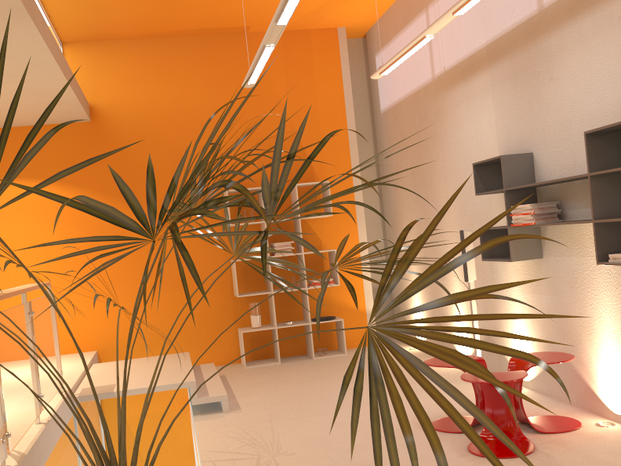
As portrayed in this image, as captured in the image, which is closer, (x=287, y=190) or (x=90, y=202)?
(x=90, y=202)

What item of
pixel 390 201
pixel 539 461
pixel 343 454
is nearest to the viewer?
pixel 539 461

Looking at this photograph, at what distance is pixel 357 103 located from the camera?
8984mm

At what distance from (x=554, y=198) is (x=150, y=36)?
16.4ft

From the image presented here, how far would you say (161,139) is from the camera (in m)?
7.97

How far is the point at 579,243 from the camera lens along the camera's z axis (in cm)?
479

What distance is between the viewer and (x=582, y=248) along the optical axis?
477cm

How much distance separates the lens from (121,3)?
6.77m

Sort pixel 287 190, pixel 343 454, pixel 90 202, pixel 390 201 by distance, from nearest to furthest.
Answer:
pixel 90 202 → pixel 287 190 → pixel 343 454 → pixel 390 201

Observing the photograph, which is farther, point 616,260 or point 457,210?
point 457,210

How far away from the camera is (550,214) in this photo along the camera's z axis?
16.1 ft

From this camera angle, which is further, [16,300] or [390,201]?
[390,201]

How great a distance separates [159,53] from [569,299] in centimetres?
531

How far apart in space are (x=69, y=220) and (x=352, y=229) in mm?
3296

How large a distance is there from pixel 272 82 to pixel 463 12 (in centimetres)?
376

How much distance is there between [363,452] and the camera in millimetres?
4410

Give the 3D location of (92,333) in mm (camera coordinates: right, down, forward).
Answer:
(-2478, 1143, 7753)

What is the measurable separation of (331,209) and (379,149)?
126 cm

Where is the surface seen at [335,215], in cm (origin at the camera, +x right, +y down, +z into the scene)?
(29, -21, 837)

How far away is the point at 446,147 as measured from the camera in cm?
676

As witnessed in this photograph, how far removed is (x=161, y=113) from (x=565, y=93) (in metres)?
4.70

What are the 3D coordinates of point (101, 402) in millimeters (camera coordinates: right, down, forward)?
(-2375, 1930, 7754)

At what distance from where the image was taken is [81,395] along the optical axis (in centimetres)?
553
